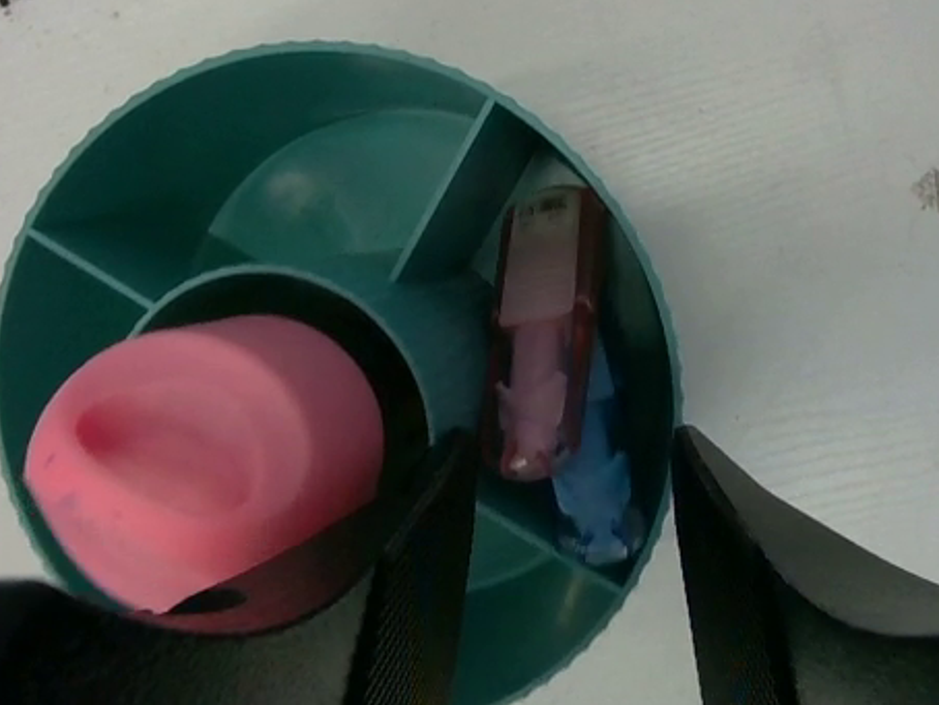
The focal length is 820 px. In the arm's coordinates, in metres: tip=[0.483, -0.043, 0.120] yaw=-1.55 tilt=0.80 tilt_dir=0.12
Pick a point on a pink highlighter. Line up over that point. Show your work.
Pink highlighter: pixel (540, 346)
Spot straight below the gripper: (584, 405)
Gap right in the picture ~ -0.010 m
Gap up in the picture ~ 0.012 m
Picture right, in the arm's axes = (cos(yaw), sin(yaw)) = (cos(-1.55), sin(-1.55)) = (0.021, -1.000)
Picture up, in the arm's axes = (-sin(yaw), cos(yaw)) = (1.000, 0.021)
Move = gap right * picture right + gap up * picture up = -0.010 * (0.021, -1.000) + 0.012 * (1.000, 0.021) = (0.012, 0.010) m
New position = tip + move = (0.483, -0.043) + (0.012, 0.010) = (0.495, -0.033) m
Length of the move = sqrt(0.012**2 + 0.010**2) = 0.016 m
Lined up before the move (within 0.02 m)? 0.016 < 0.02, so yes
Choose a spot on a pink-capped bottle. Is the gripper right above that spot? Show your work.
Pink-capped bottle: pixel (203, 460)
Spot straight below the gripper: (584, 405)
Gap right in the picture ~ -0.044 m
Gap up in the picture ~ 0.004 m
Picture right, in the arm's axes = (cos(yaw), sin(yaw)) = (cos(-1.55), sin(-1.55)) = (0.021, -1.000)
Picture up, in the arm's axes = (-sin(yaw), cos(yaw)) = (1.000, 0.021)
Move = gap right * picture right + gap up * picture up = -0.044 * (0.021, -1.000) + 0.004 * (1.000, 0.021) = (0.003, 0.044) m
New position = tip + move = (0.483, -0.043) + (0.003, 0.044) = (0.486, 0.001) m
Length of the move = sqrt(0.003**2 + 0.044**2) = 0.044 m
Lined up (within 0.02 m)? 0.044 >= 0.02, so no
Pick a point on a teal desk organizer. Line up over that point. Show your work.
Teal desk organizer: pixel (27, 356)
Spot straight below the gripper: (584, 405)
Gap right in the picture ~ -0.123 m
Gap up in the picture ~ 0.010 m
Picture right, in the arm's axes = (cos(yaw), sin(yaw)) = (cos(-1.55), sin(-1.55)) = (0.021, -1.000)
Picture up, in the arm's axes = (-sin(yaw), cos(yaw)) = (1.000, 0.021)
Move = gap right * picture right + gap up * picture up = -0.123 * (0.021, -1.000) + 0.010 * (1.000, 0.021) = (0.007, 0.123) m
New position = tip + move = (0.483, -0.043) + (0.007, 0.123) = (0.490, 0.080) m
Length of the move = sqrt(0.007**2 + 0.123**2) = 0.123 m
Lined up before the move (within 0.02 m)? 0.123 >= 0.02, so no
